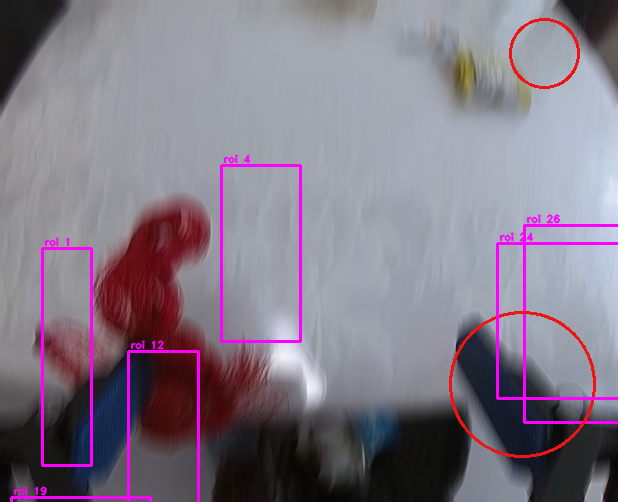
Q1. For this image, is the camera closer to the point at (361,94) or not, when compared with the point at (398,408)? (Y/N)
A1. N

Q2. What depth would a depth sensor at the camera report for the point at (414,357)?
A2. Close to 21.8 cm.

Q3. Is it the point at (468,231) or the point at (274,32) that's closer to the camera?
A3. The point at (468,231) is nearer.

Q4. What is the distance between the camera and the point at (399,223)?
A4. About 24.9 cm from the camera.

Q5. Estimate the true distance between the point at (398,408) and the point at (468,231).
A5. About 13.7 cm.

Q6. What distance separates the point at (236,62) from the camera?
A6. 28.6 cm from the camera.

